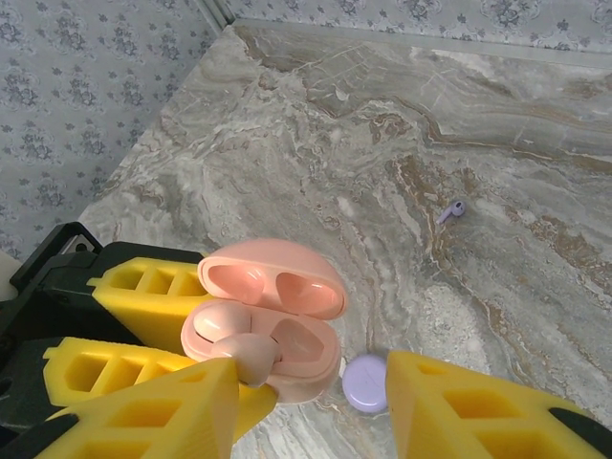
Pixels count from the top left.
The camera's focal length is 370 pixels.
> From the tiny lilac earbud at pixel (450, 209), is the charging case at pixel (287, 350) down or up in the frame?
down
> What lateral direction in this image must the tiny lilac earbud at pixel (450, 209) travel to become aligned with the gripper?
left
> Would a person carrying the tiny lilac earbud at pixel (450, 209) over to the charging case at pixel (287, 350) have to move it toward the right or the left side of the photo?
left
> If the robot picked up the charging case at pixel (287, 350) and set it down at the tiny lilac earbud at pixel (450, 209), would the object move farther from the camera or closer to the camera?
farther
